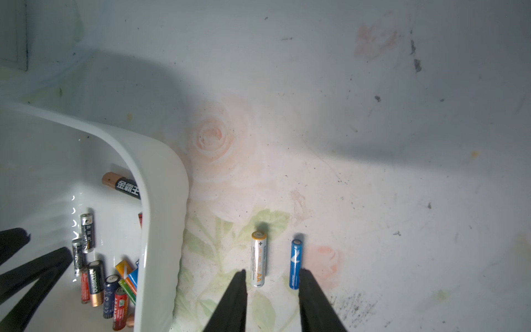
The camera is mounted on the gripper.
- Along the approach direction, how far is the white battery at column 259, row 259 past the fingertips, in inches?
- about 2 in
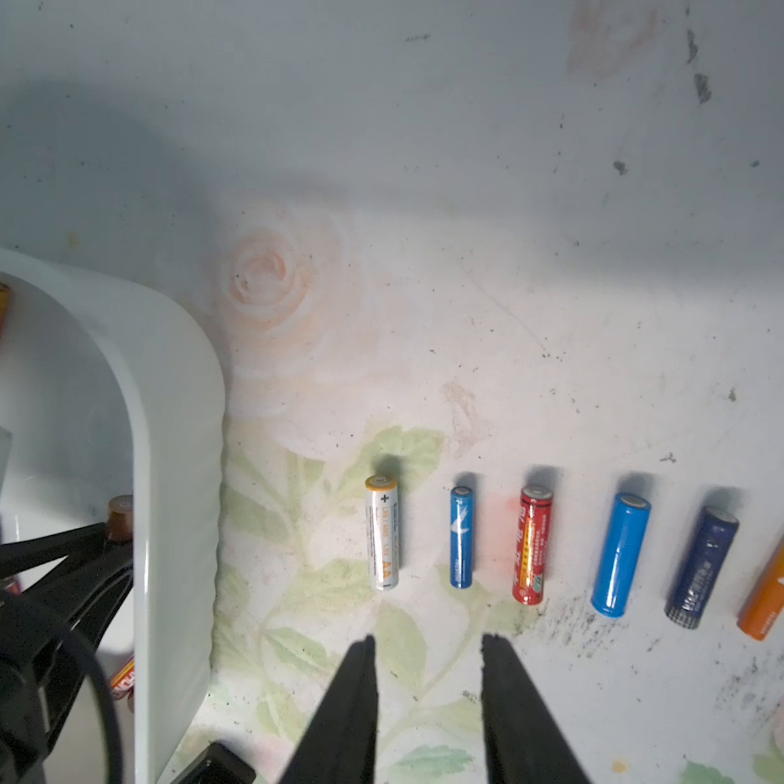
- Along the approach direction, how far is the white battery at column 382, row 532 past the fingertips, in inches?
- about 4 in
